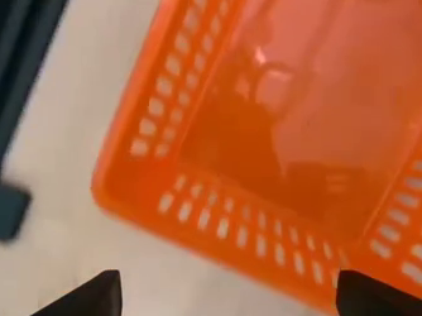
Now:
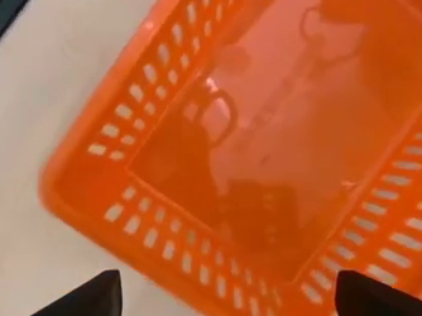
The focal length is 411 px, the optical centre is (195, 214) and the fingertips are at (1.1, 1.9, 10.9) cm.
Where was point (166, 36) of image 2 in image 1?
[180, 26]
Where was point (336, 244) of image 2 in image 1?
[399, 195]
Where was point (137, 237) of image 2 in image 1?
[191, 222]
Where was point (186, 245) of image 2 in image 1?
[242, 221]
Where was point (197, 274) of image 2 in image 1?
[255, 248]
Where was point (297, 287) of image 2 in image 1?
[365, 245]
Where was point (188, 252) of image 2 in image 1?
[245, 227]
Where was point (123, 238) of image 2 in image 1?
[178, 225]
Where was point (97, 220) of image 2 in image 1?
[151, 213]
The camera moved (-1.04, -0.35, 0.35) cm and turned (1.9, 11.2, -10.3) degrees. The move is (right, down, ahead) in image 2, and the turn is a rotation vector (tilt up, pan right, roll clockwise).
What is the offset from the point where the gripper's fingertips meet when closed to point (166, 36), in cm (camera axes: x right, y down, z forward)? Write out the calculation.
Same point in image 1: (180, 26)
Lens distortion: small
With the camera's turn undone = (180, 26) rotated by (-1.9, -11.2, 10.3) degrees = (132, 32)
Shift in x = 132 - 166 = -34 px
Pixels from centre = 132 - 195 = -63 px
Depth = (focal length * move right - pixels from centre * move ahead) / shift = (411 * (-1.04) - (-63) * 0.35) / (-34) = (-427.44 - (-22.05)) / (-34) = -405.39 / (-34) = 11.9 cm
Right of the camera = (x - centre x) * depth / focal length = (166 - 195) * 11.9 / 411 = -0.8 cm
Down from the camera = (y - centre y) * depth / focal length = (36 - 214) * 11.9 / 411 = -5.2 cm
Offset = (right, down, depth) - fingertips = (-0.8, -5.2, 11.9) - (1.1, 1.9, 10.9) = (-1.9, -7.1, 1.0) cm
Would closing now pinch that exact spot? no
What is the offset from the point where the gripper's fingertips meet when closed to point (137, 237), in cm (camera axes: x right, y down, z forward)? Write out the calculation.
Same point in image 1: (191, 222)
Lens distortion: small
With the camera's turn undone = (191, 222) rotated by (-1.9, -11.2, 10.3) degrees = (107, 228)
Shift in x = 107 - 137 = -30 px
Pixels from centre = 107 - 195 = -88 px
Depth = (focal length * move right - pixels from centre * move ahead) / shift = (411 * (-1.04) - (-88) * 0.35) / (-30) = (-427.44 - (-30.8)) / (-30) = -396.64 / (-30) = 13.2 cm
Right of the camera = (x - centre x) * depth / focal length = (137 - 195) * 13.2 / 411 = -1.9 cm
Down from the camera = (y - centre y) * depth / focal length = (237 - 214) * 13.2 / 411 = 0.7 cm
Offset = (right, down, depth) - fingertips = (-1.9, 0.7, 13.2) - (1.1, 1.9, 10.9) = (-3.0, -1.2, 2.3) cm
Would closing now pinch that exact spot? no
